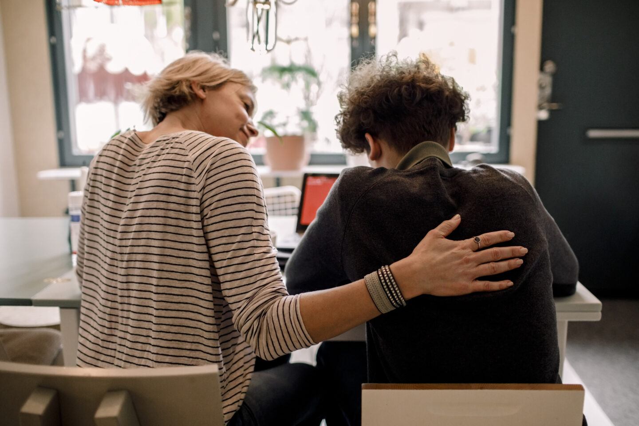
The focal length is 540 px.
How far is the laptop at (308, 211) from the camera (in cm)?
198.3
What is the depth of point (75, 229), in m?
1.63
